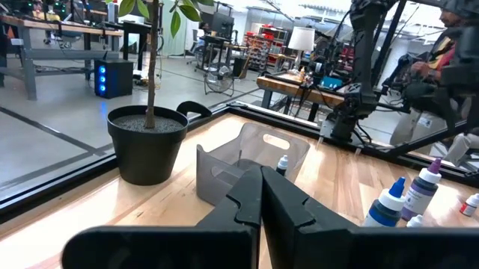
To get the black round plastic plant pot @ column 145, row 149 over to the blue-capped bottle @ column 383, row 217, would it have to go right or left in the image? Right.
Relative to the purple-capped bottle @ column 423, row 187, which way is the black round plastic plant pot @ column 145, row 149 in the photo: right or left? Left.
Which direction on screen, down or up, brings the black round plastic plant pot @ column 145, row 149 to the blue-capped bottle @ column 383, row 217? Down.
